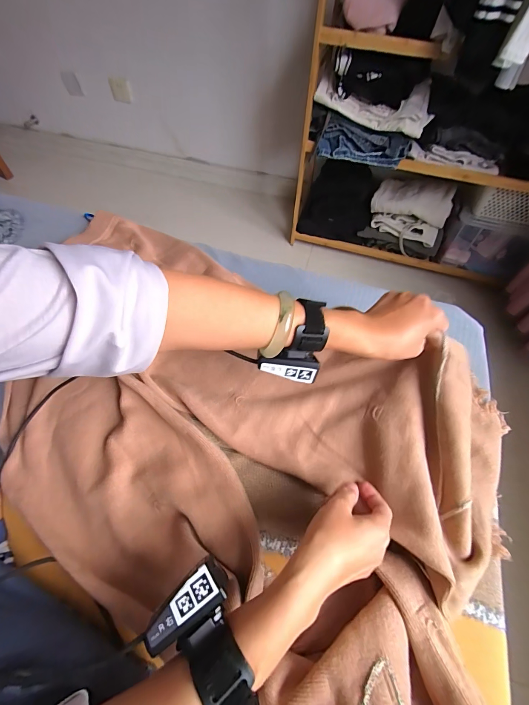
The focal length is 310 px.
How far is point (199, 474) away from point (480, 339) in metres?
0.499

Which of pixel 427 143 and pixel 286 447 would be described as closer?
pixel 286 447

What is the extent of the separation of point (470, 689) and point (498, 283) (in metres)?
1.388

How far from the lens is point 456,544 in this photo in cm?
33.2

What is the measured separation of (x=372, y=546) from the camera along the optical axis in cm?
28.4

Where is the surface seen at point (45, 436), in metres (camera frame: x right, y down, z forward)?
(-0.311, 0.119, 0.442)

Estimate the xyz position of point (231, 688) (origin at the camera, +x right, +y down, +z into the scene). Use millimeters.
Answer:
(-23, 230, 213)

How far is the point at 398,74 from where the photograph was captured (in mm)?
860

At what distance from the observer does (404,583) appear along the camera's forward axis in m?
0.310

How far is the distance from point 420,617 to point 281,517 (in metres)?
0.163

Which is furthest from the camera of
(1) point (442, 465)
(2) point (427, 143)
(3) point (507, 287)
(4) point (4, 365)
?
(3) point (507, 287)

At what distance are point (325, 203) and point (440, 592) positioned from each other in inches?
53.24

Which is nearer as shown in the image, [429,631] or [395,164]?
[429,631]

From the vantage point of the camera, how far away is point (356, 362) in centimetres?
45.6

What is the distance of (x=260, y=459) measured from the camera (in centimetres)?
41.0

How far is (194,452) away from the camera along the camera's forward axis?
1.308 ft

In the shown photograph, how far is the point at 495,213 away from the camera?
3.683 feet

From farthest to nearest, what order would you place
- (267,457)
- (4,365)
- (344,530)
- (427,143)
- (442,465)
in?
(427,143) → (267,457) → (442,465) → (344,530) → (4,365)

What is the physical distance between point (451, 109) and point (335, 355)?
1.186 meters

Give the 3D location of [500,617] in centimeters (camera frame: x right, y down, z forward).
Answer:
(25.4, 28.6, 33.5)

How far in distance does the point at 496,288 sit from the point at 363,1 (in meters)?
1.057

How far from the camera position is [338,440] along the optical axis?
410 mm

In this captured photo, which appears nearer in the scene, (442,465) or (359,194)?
(442,465)
